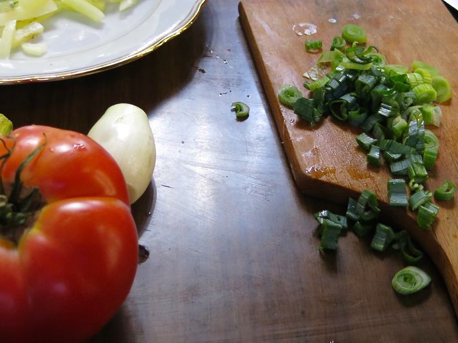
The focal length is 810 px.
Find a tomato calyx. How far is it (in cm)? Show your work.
Location: (7, 200)
Opposite edges: (0, 234), (14, 143)
Size in the image = √((14 − 0)² + (234 − 143)²) = 92 px
Physical size ≈ 3.8 cm
Distance = focal length × physical size ÷ size in the image = 810 × 3.8 ÷ 92 = 33.5 cm
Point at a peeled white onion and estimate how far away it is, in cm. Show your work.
Location: (128, 144)
Opposite edges: (114, 106), (144, 190)
Size in the image = √((144 − 114)² + (190 − 106)²) = 89 px
Physical size ≈ 4.8 cm
Distance = focal length × physical size ÷ size in the image = 810 × 4.8 ÷ 89 = 43.7 cm
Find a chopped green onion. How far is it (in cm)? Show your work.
Location: (410, 280)
Opposite edges: (392, 284), (429, 276)
Size in the image = √((429 − 392)² + (284 − 276)²) = 38 px
Physical size ≈ 2.0 cm
Distance = focal length × physical size ÷ size in the image = 810 × 2.0 ÷ 38 = 42.6 cm
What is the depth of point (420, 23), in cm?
56.1
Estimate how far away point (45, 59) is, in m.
0.492
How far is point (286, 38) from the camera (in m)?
0.537
